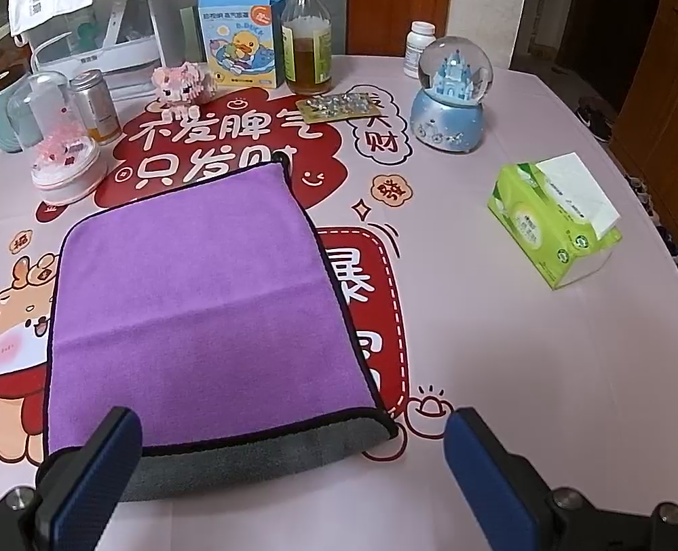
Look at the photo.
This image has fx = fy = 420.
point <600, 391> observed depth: 340 mm.
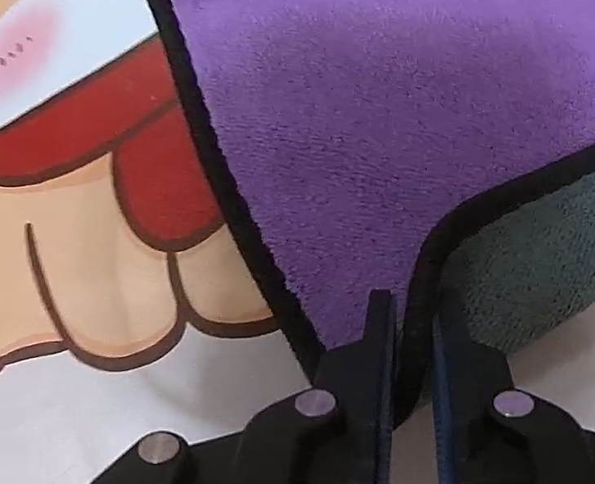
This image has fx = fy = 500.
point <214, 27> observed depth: 158 mm.
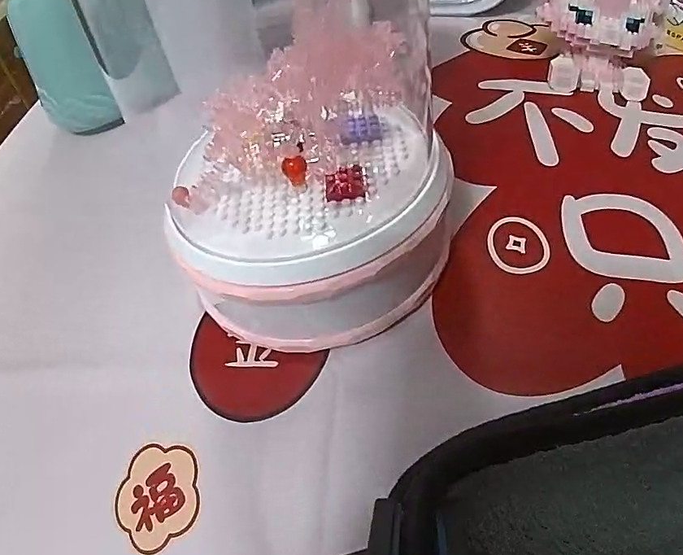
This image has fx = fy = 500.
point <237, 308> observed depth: 172 mm.
